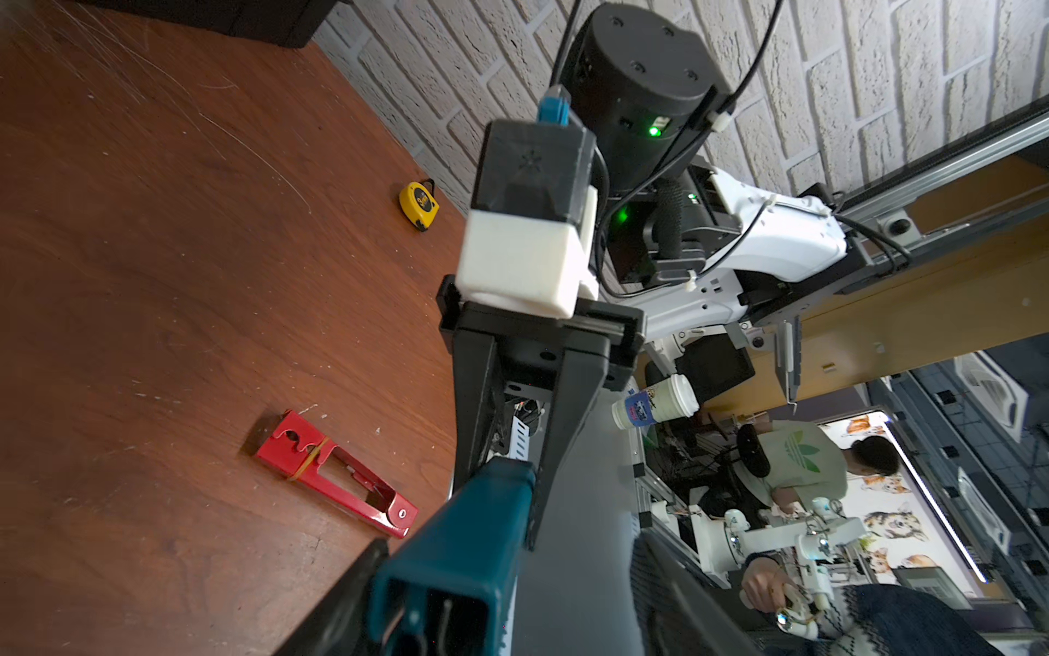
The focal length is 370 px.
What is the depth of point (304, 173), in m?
0.417
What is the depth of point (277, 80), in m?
0.435
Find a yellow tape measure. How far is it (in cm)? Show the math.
Pixel: (420, 206)
Endpoints: (414, 182), (424, 230)
Size in pixels = sqrt((424 - 414)^2 + (230 - 182)^2) = 49 px
Real size: about 6.6 cm
Depth = focal length * real size / size in pixels = 370 * 6.6 / 49 = 49.8 cm
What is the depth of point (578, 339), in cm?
16.9
